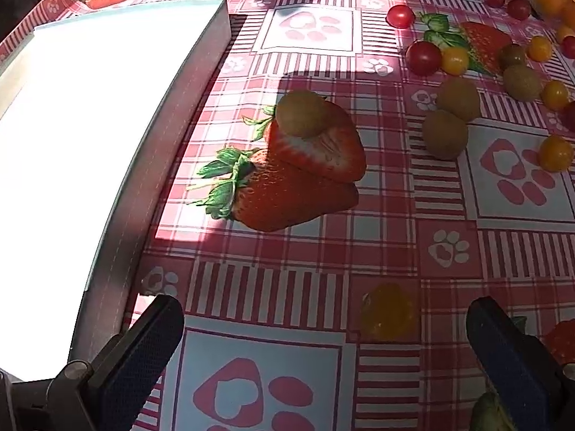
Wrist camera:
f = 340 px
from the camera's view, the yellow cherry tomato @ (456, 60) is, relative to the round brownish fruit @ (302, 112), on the right.
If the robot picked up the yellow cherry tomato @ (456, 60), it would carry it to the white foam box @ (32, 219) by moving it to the left in the frame.
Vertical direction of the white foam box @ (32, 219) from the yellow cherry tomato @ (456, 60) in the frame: down
